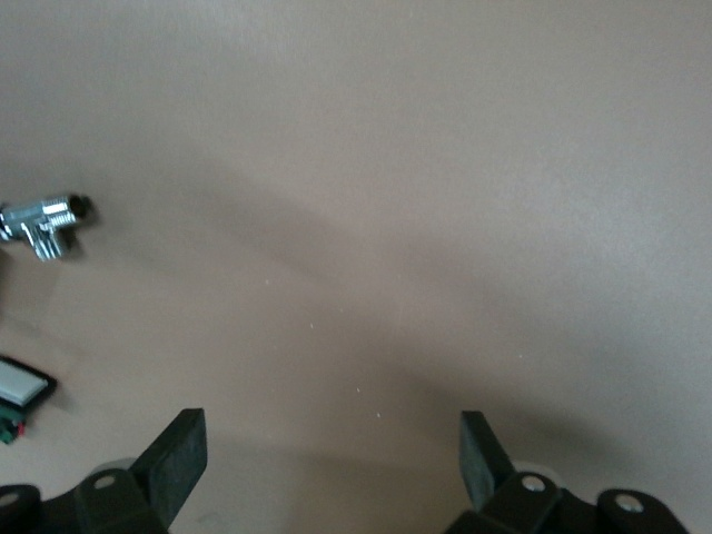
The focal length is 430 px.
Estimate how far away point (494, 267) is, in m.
0.279
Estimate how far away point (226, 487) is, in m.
0.342
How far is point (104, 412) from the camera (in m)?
0.326
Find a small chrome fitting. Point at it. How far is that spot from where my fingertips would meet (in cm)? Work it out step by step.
Where the fingertips would meet: at (332, 434), depth ~ 16.4 cm
Small chrome fitting: at (45, 223), depth ~ 26.5 cm
Forward = object depth - fingertip depth = 26.5 - 16.4 = 10.1 cm
Right of the fingertips ~ -18.4 cm
Down from the fingertips ~ -9.2 cm
Straight-line distance = sqrt(forward**2 + right**2 + down**2) = sqrt(10.1**2 + (-18.4)**2 + (-9.2)**2) = 22.9 cm
